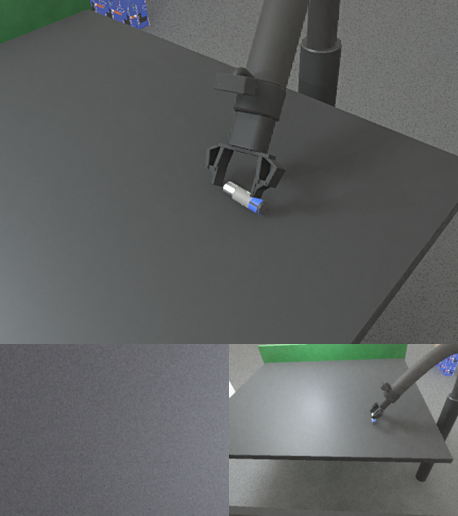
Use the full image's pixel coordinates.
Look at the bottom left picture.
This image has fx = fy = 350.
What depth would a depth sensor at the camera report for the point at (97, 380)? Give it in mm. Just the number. 223
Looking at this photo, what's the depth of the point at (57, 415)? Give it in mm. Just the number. 209
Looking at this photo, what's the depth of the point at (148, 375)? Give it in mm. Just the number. 222
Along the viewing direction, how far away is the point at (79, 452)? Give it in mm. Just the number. 191
